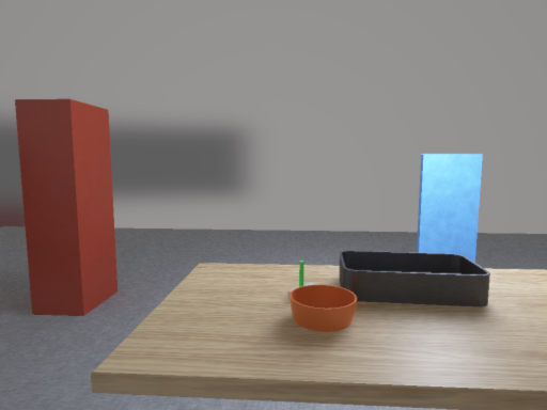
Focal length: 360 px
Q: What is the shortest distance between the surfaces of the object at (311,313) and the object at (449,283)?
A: 51 mm
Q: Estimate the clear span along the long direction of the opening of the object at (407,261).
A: 277 mm
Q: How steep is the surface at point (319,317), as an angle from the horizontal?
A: 83 deg
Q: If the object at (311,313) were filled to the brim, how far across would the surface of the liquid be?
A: 113 mm
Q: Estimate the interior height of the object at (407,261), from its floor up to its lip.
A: 58 mm
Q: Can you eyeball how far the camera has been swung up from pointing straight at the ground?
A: 83 deg
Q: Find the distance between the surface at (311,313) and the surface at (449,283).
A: 302 mm
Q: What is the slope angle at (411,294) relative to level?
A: 90 deg
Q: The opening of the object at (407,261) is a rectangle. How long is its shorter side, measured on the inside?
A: 161 mm
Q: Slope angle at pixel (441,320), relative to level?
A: 0 deg
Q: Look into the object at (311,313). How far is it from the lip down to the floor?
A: 40 mm
